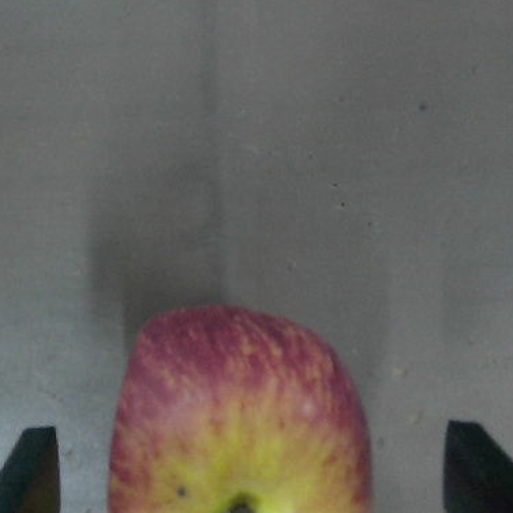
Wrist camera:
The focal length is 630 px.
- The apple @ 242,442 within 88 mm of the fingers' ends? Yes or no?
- Yes.
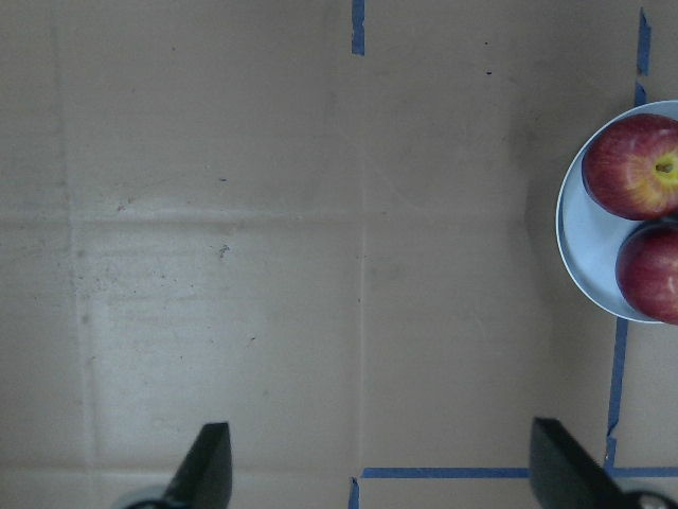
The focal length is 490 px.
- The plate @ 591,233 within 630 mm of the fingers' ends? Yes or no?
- Yes.
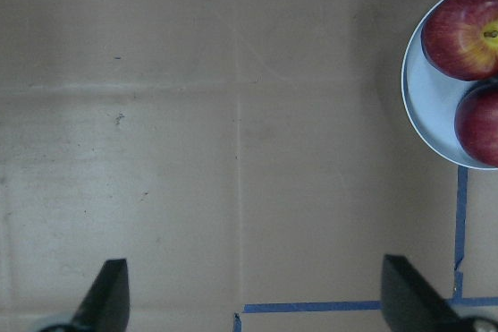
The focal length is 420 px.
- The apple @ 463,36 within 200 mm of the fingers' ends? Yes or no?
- No.
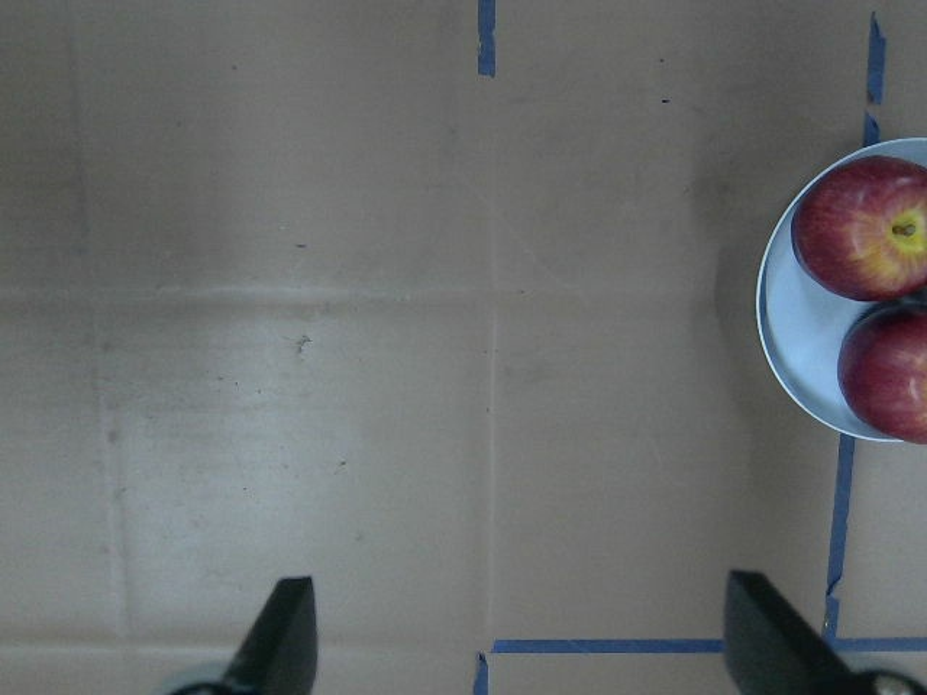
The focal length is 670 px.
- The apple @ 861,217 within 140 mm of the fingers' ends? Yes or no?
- No.
